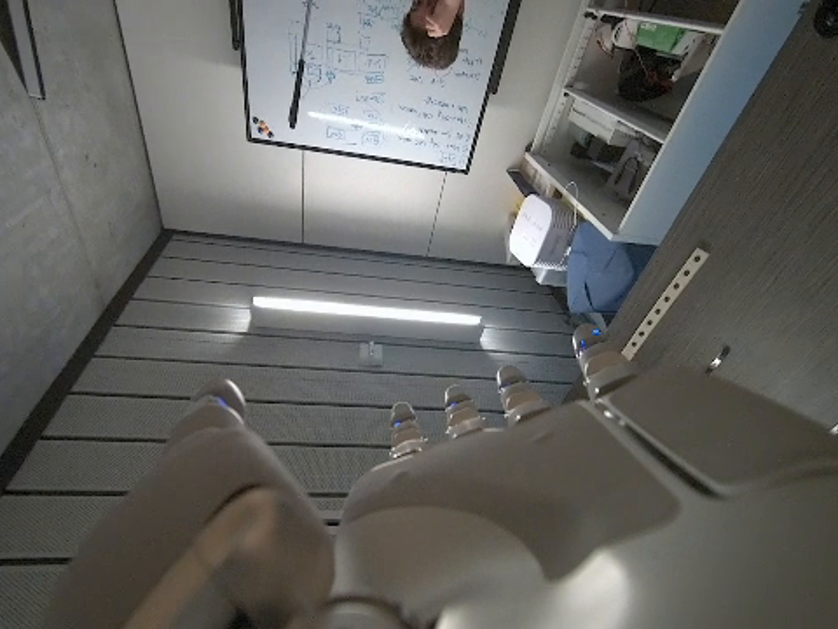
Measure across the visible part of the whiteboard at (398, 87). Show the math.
Actual size ≈ 120.9 cm
Edge pixels: (245, 87), (491, 87)
Size in pixels = 491 - 245 = 246 px
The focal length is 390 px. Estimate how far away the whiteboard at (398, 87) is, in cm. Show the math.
Distance = focal length · actual size / size in pixels = 390 · 120.9 / 246 = 191.7 cm
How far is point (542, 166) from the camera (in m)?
2.07
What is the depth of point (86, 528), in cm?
120.0
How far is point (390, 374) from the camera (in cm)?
194.0
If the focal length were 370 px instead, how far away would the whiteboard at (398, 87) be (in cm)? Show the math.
Distance = focal length · actual size / size in pixels = 370 · 120.9 / 246 = 181.8 cm
